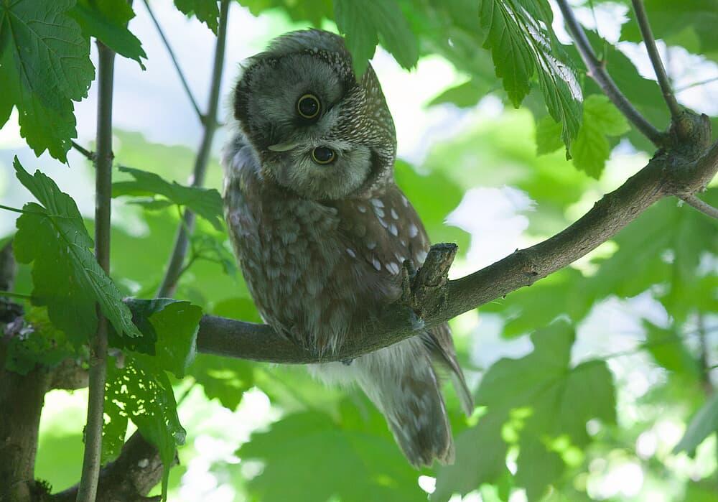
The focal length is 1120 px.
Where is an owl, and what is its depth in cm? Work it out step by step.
Location: (334, 227)
Endpoints: (269, 47), (416, 464)
Apparent span = √((416 - 269)² + (464 - 47)²) = 442 px
Physical span ≈ 24.0 cm
Depth = focal length × physical span / apparent span = 1120 × 24.0 / 442 = 60.8 cm
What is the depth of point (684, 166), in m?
0.483
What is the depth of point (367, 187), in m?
0.628
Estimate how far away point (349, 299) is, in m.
0.590
